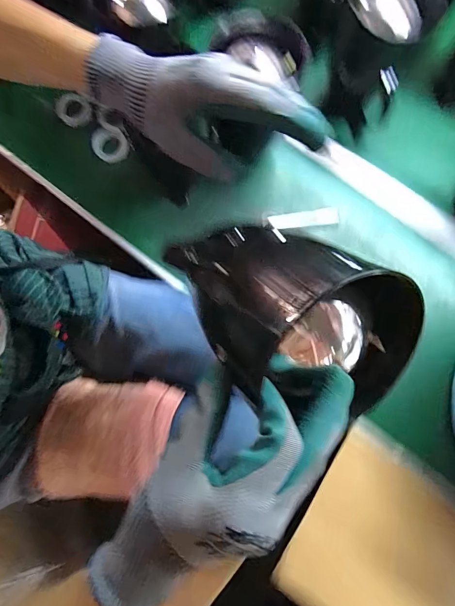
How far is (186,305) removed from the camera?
1.604 feet

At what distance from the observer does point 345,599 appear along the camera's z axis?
431mm

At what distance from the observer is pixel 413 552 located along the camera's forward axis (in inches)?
17.86

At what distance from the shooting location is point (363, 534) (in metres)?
0.46

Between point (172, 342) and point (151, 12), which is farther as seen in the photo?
point (151, 12)

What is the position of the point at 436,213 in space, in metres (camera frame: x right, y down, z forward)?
(0.353, -0.151, 0.611)

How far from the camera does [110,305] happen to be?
1.589 feet

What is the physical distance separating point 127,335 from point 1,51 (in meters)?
0.32

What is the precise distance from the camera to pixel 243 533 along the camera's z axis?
0.606ft

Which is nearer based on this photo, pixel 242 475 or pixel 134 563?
pixel 242 475

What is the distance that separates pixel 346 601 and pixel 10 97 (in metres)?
0.91

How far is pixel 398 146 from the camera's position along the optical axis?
2.185 ft

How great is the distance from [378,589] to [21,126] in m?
0.88

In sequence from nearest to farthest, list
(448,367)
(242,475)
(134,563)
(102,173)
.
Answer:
(242,475)
(134,563)
(448,367)
(102,173)

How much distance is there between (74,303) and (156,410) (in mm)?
182

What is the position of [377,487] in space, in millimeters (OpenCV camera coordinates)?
(201, 248, 486)

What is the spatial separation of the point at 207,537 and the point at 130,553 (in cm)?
6.1

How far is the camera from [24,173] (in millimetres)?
640

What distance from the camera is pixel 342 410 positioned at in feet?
0.74

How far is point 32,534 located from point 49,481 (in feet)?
0.59

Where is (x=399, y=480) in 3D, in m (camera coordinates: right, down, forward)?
(0.234, 0.242, 0.493)

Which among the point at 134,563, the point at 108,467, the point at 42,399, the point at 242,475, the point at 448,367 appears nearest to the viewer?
the point at 242,475

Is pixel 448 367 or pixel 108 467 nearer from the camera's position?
pixel 108 467
